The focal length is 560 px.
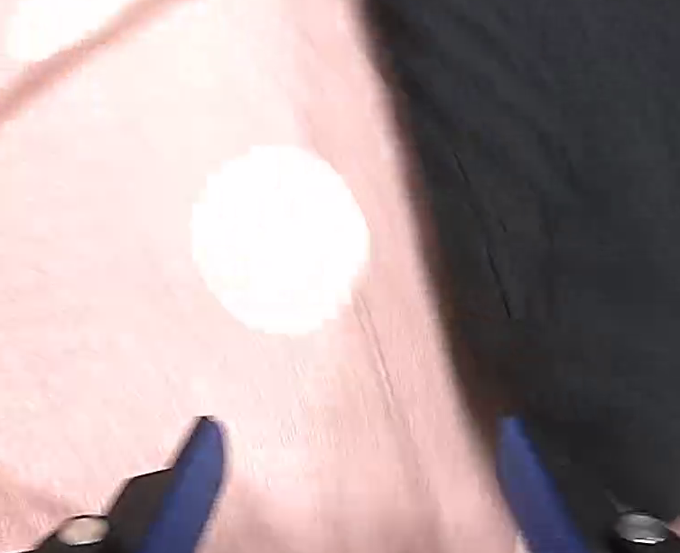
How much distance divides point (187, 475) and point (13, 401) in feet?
0.456

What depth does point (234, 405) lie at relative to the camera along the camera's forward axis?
200mm

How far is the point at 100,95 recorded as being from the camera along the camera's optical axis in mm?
224

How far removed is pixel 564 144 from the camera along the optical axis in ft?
0.683

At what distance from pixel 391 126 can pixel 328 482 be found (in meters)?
0.145

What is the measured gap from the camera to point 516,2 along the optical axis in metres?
0.229

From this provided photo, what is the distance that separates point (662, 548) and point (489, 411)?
0.445ft

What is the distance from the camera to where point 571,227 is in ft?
0.650

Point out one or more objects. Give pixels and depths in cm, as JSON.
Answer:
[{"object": "black ribbed garment", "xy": [638, 103], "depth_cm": 22.1}]

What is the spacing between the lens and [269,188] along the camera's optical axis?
22.0cm

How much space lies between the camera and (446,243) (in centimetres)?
19.1

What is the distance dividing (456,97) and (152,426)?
0.171m

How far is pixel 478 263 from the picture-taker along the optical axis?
7.50 inches

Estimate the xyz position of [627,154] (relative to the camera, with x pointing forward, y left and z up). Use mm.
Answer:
(211, -122, 52)

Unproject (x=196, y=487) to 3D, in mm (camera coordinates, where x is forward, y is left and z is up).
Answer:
(100, 28, -41)
